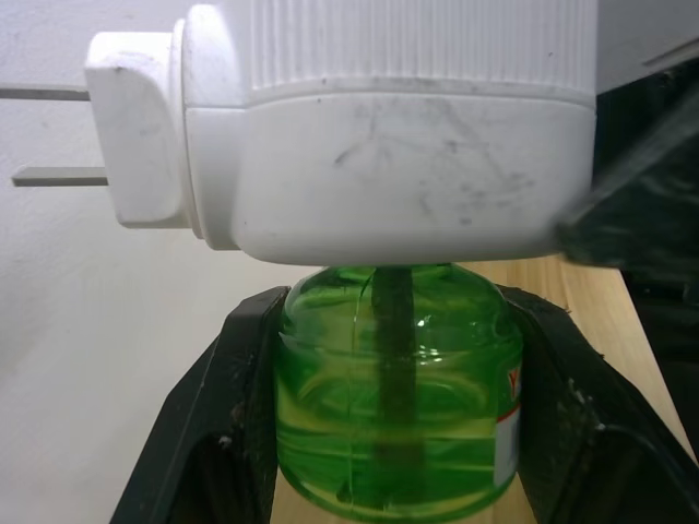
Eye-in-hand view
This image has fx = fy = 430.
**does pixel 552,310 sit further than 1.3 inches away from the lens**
yes

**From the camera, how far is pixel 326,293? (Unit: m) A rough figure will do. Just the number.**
0.07

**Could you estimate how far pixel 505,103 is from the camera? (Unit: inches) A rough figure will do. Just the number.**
2

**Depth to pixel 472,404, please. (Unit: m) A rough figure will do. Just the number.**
0.07

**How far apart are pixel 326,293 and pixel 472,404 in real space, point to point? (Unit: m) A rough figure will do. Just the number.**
0.03

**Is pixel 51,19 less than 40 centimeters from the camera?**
yes

